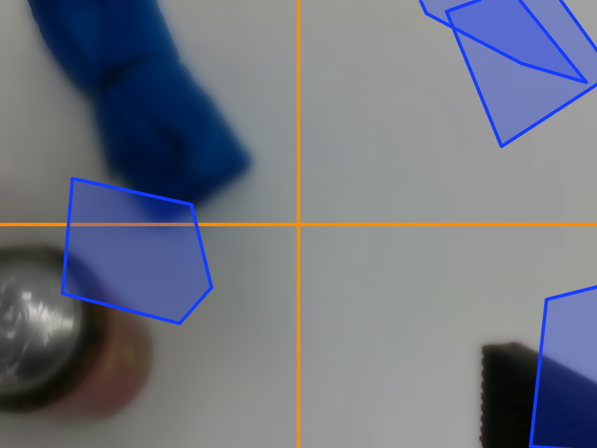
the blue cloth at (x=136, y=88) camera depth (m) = 0.375
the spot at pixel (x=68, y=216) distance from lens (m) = 0.406
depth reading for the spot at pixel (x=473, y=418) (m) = 0.366
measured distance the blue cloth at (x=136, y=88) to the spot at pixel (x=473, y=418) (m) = 0.297
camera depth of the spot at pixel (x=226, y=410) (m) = 0.380
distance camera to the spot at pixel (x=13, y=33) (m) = 0.427
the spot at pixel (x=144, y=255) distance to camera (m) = 0.398
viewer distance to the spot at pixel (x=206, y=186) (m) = 0.384
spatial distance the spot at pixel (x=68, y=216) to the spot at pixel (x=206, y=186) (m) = 0.101
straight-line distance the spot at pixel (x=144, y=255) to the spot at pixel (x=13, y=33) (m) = 0.188
